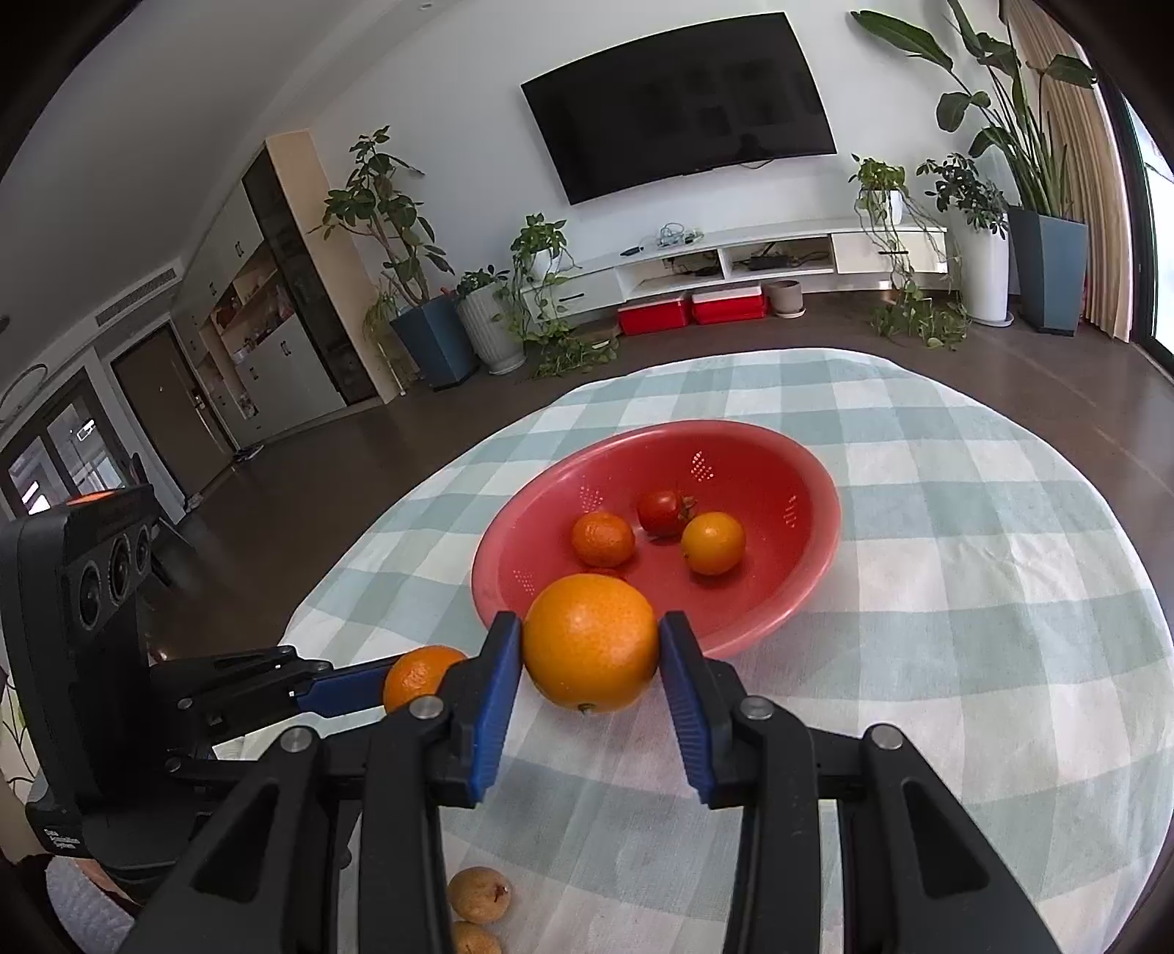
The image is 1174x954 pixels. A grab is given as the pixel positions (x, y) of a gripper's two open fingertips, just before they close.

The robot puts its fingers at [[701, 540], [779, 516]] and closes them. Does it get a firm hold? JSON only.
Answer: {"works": false, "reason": "finger_hits_object"}

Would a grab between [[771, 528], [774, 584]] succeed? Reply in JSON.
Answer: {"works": false, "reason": "misses"}

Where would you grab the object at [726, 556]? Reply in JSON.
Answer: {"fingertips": [[657, 569], [775, 547]]}

